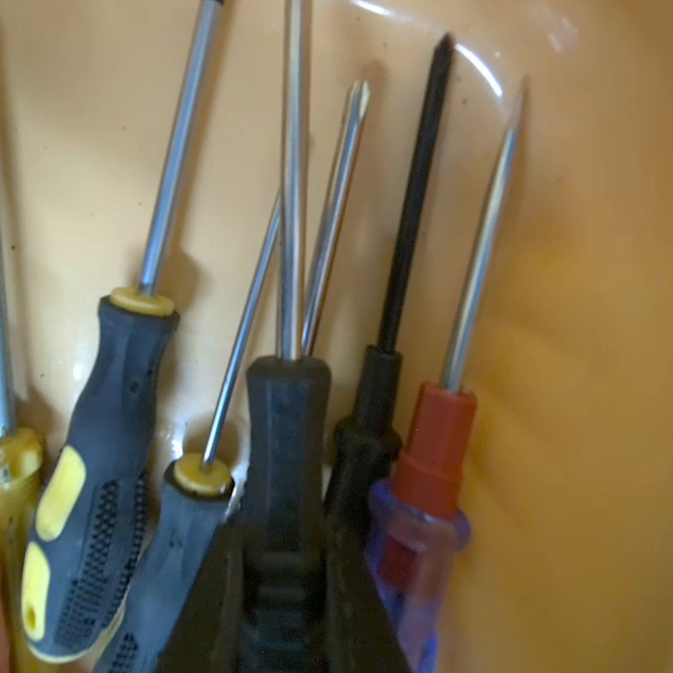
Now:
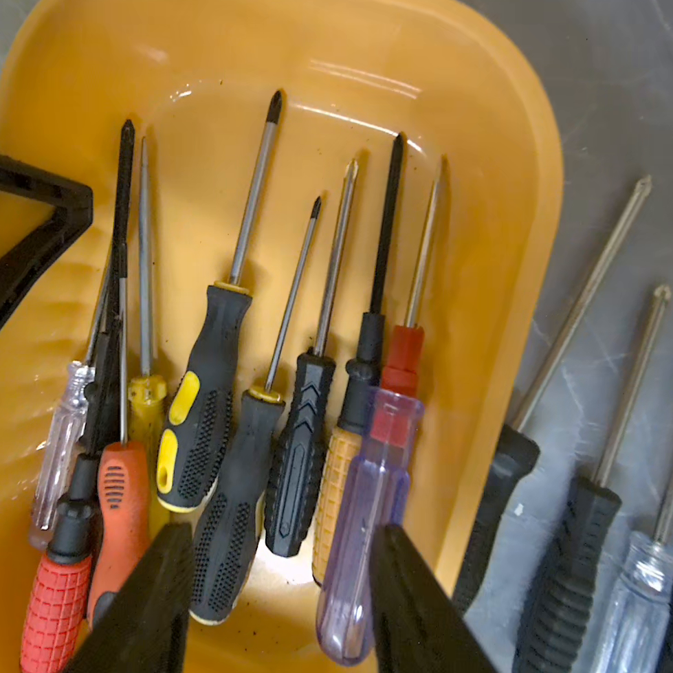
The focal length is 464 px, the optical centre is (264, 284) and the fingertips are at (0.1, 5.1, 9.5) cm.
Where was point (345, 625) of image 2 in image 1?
out of view
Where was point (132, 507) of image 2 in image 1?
out of view
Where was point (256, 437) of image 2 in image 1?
[184, 551]
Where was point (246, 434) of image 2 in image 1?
[169, 545]
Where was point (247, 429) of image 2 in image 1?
[171, 537]
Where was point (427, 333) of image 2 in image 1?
[481, 396]
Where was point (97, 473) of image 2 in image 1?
out of view
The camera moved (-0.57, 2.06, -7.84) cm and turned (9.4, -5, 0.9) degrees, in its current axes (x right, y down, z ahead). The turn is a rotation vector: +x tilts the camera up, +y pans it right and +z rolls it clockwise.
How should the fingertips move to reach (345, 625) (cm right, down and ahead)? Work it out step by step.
Same point in image 1: out of view, so can't triangulate
Depth ~ 14.8 cm
Right of the camera ~ 2.6 cm
Down from the camera ~ 10.2 cm
Offset = (right, down, depth) - fingertips = (2.6, 10.2, 14.8) - (0.1, 5.1, 9.5) = (2.5, 5.1, 5.3) cm
If I closed now, would that point be between the fingertips? no
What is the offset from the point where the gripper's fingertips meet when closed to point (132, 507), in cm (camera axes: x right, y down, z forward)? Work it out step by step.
Same point in image 1: out of view, so can't triangulate
Depth ~ 16.9 cm
Right of the camera ~ -4.8 cm
Down from the camera ~ 7.6 cm
Offset = (right, down, depth) - fingertips = (-4.8, 7.6, 16.9) - (0.1, 5.1, 9.5) = (-4.9, 2.5, 7.4) cm
If I closed now, would that point be between the fingertips? no
